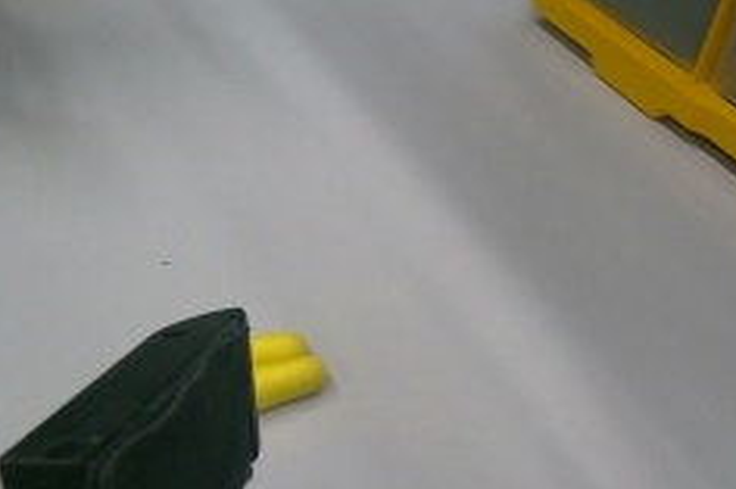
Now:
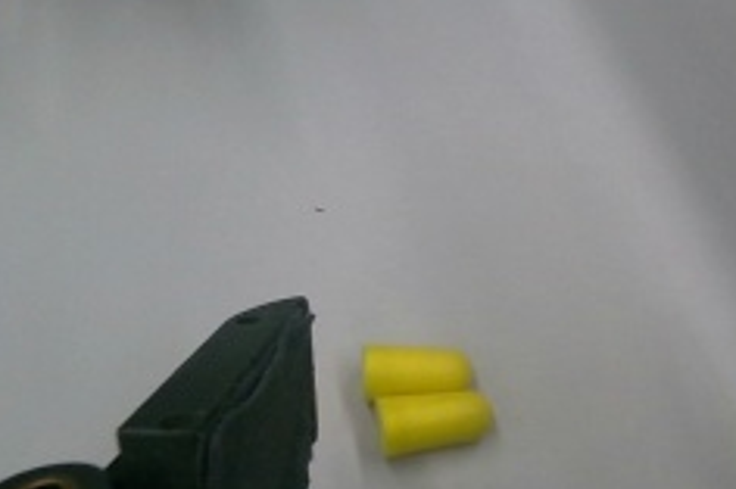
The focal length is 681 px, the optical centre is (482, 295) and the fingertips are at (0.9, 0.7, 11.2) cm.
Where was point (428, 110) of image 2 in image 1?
[242, 180]
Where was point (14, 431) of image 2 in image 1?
out of view
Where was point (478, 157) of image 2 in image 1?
[289, 209]
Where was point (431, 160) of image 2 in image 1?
[251, 216]
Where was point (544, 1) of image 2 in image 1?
[319, 93]
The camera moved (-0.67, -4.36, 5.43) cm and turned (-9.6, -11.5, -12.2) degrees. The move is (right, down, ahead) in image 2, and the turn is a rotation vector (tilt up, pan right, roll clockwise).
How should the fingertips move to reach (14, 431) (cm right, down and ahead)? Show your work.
In image 1: out of view, so can't triangulate
Estimated depth ≈ 13.9 cm
Right of the camera = (x − centre x) × depth ÷ focal length = (14 − 482) × 13.9 ÷ 681 = -9.6 cm
Down from the camera = (y − centre y) × depth ÷ focal length = (431 − 295) × 13.9 ÷ 681 = 2.8 cm
Offset = (right, down, depth) − fingertips = (-9.6, 2.8, 13.9) − (0.9, 0.7, 11.2) = (-10.5, 2.1, 2.7) cm
If I closed now, would that point be between the fingertips? no
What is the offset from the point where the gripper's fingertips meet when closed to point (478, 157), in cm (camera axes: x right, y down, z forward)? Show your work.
In image 1: (289, 209)
Lens distortion: small
Without the rotation = (289, 209) rotated by (9.6, 11.5, 12.2) degrees = (460, 70)
Shift in y = 70 − 157 = -87 px
Pixels from centre = 70 − 295 = -225 px
Depth = (focal length × move down − pixels from centre × move ahead) ÷ shift = (681 × (-4.36) − (-225) × 5.43) ÷ (-87) = (-2969.16 − (-1221.75)) ÷ (-87) = -1747.41 ÷ (-87) = 20.1 cm
Right of the camera = (x − centre x) × depth ÷ focal length = (478 − 482) × 20.1 ÷ 681 = -0.1 cm
Down from the camera = (y − centre y) × depth ÷ focal length = (157 − 295) × 20.1 ÷ 681 = -4.1 cm
Offset = (right, down, depth) − fingertips = (-0.1, -4.1, 20.1) − (0.9, 0.7, 11.2) = (-1.0, -4.8, 8.9) cm
If I closed now, would that point be between the fingertips? no
